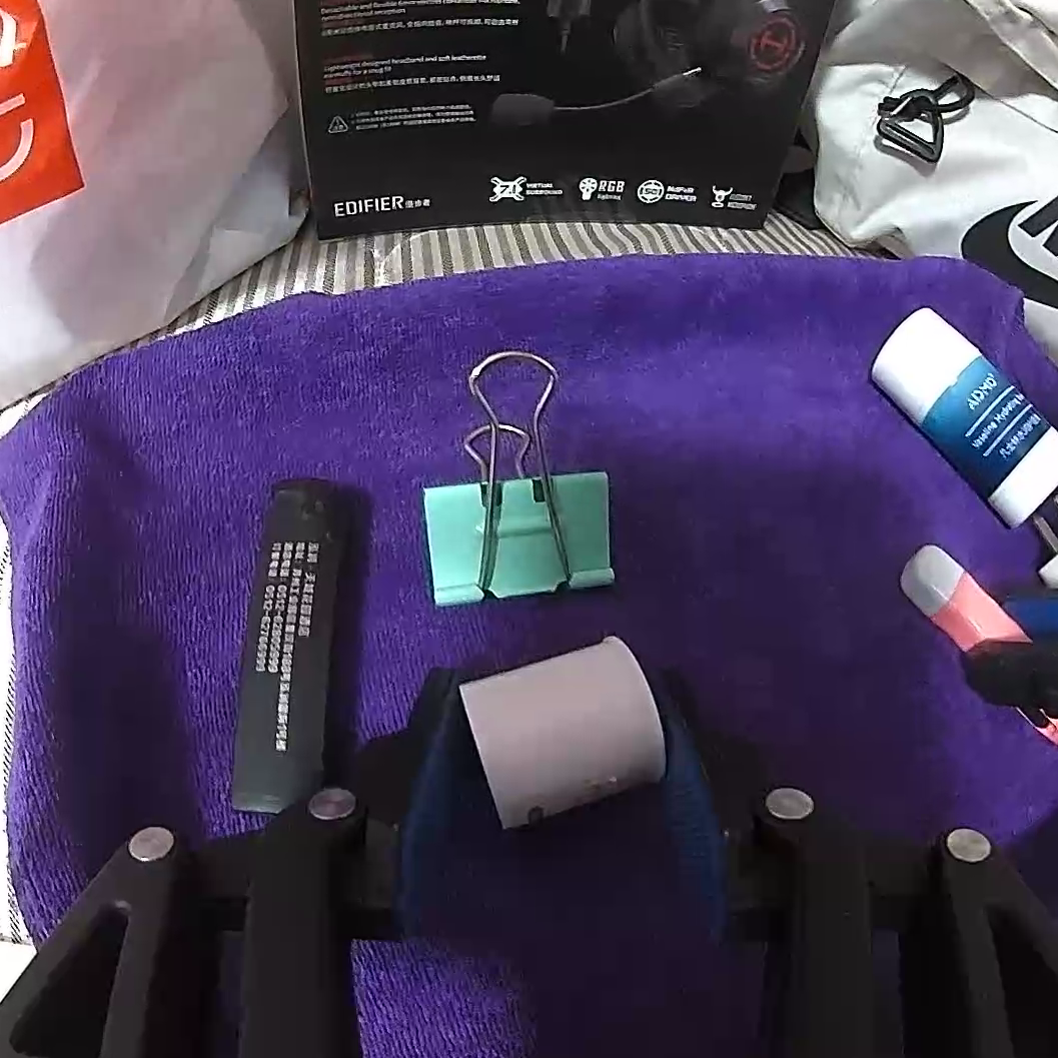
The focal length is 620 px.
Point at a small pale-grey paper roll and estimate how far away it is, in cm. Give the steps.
Pixel: (565, 739)
Opposite edges: (480, 759), (657, 703)
Span in the image = sqrt((657 - 480)^2 + (759 - 703)^2) = 186 px
Actual span: about 3.2 cm
Distance from the camera = focal length * actual span / span in the image = 620 * 3.2 / 186 = 10.7 cm
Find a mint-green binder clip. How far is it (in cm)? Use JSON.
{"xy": [519, 539], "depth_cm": 13.5}
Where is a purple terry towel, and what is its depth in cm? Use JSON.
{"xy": [720, 398], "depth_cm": 18.2}
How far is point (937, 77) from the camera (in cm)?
18.6
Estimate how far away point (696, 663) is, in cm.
13.6
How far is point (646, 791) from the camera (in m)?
0.119
